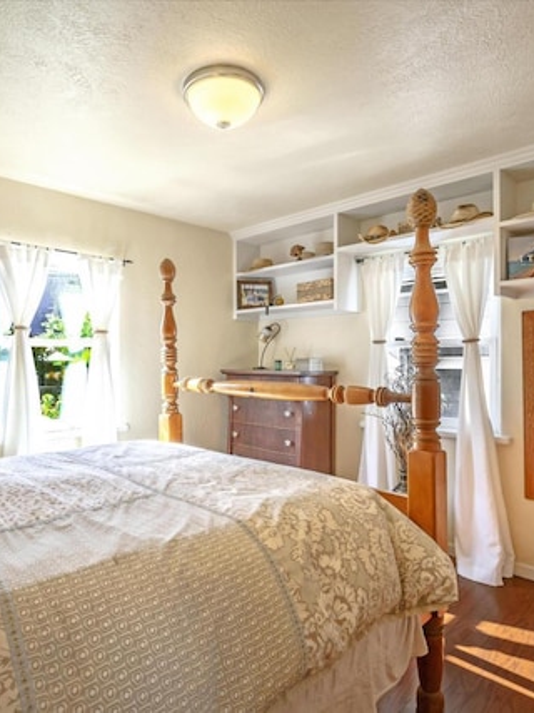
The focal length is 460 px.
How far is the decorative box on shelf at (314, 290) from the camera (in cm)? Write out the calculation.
Edge pixels: (296, 292), (333, 288)
Actual size ≈ 29.3 cm
Apparent size = √((333 - 296)² + (292 - 288)²) = 37 px
Distance from the camera = focal length · actual size / apparent size = 460 · 29.3 / 37 = 364.3 cm
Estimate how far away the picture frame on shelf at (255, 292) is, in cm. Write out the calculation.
Edge pixels: (236, 294), (274, 294)
Actual size ≈ 33.6 cm
Apparent size = 274 - 236 = 38 px
Distance from the camera = focal length · actual size / apparent size = 460 · 33.6 / 38 = 406.7 cm
